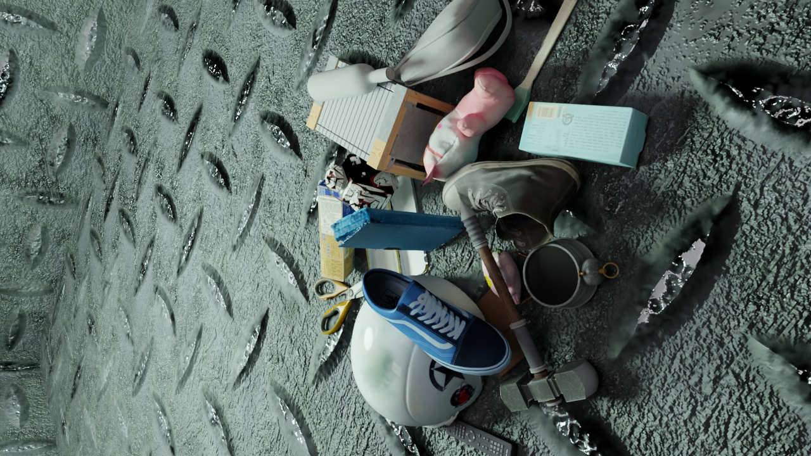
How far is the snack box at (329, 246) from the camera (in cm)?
115.0
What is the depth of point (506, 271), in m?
0.878
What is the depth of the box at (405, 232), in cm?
95.3
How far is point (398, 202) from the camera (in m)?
1.096
